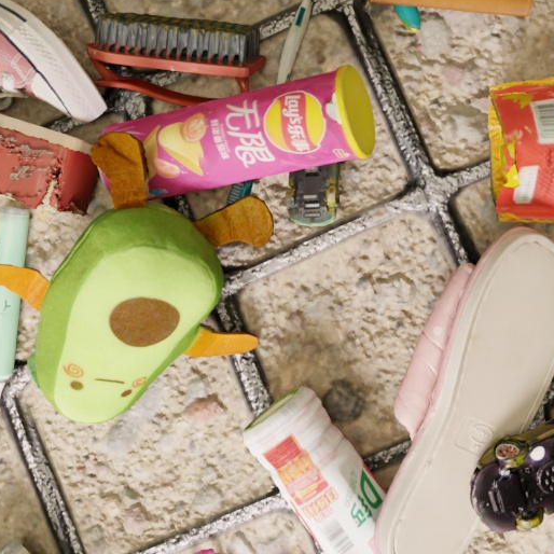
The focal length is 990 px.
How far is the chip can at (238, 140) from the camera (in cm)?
77.1
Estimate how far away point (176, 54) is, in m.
0.778
